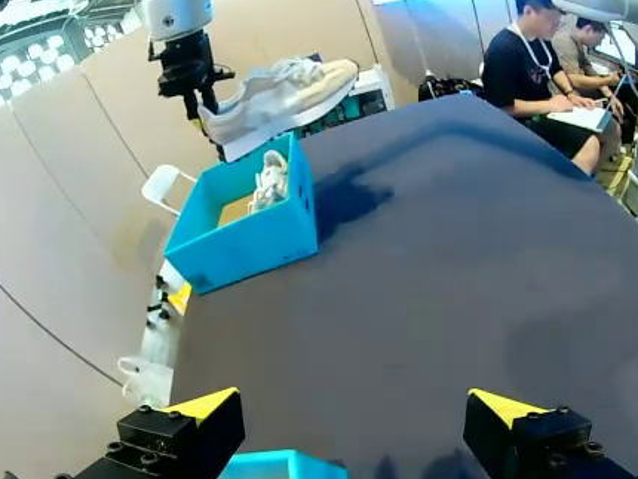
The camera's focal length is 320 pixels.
Q: What's the range from the camera to the surface at (288,86)?
A: approx. 475 millimetres
Q: What's the range from the camera to the surface at (310,261)?
A: approx. 624 millimetres
Q: What's the range from the camera to the surface at (396,298)?
A: approx. 482 millimetres
Q: What's the range from the camera to the surface at (315,58)?
A: approx. 1721 millimetres
Q: What's the range from the camera to the surface at (307,46)?
A: approx. 2129 millimetres
Q: What's the range from the camera to the surface at (147,252)?
A: approx. 2213 millimetres
